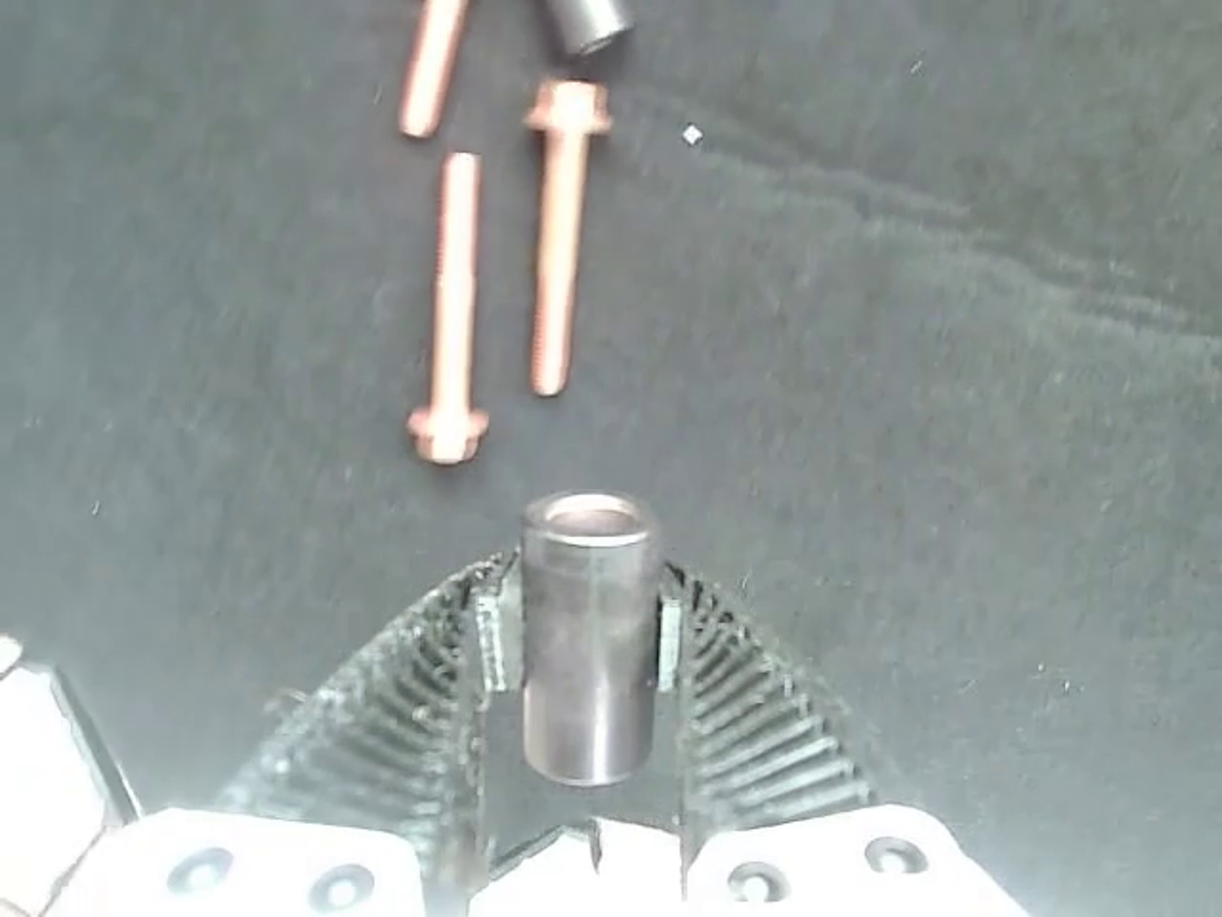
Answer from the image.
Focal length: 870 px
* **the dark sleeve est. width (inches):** 0.7
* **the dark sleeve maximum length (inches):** 1.6
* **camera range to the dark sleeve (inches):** 4.7
